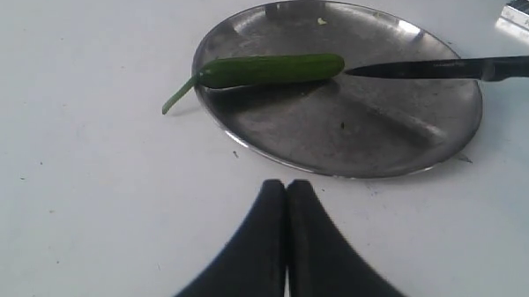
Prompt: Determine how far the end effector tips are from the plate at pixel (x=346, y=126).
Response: 9 in

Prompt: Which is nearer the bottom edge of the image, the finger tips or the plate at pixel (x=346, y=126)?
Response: the finger tips

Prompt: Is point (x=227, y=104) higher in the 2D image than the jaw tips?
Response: yes

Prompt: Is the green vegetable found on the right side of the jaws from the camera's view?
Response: no

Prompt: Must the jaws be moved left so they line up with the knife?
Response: no

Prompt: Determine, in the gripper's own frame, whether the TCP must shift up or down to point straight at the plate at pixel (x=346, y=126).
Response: down

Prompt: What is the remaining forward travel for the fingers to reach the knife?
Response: 8 in

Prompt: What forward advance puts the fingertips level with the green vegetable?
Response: 9 in

